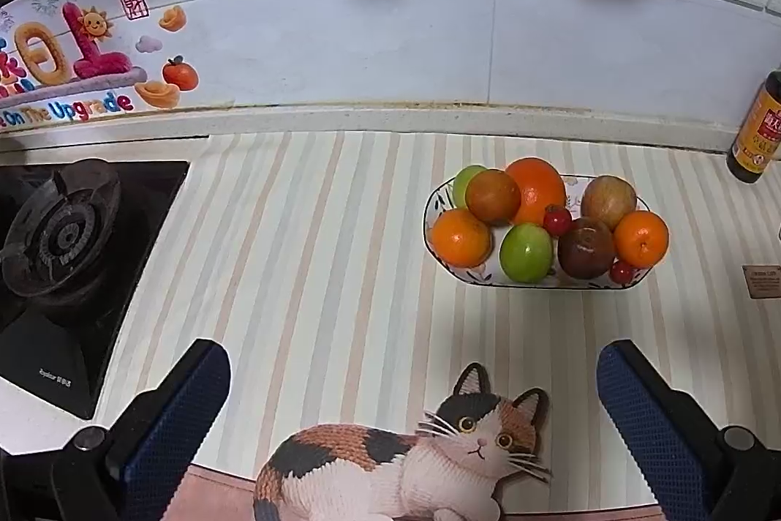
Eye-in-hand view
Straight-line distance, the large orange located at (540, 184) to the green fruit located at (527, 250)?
7.8 centimetres
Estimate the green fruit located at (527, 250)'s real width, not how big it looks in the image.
5.5 centimetres
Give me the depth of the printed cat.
36.4 centimetres
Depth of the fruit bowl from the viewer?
47.6 centimetres
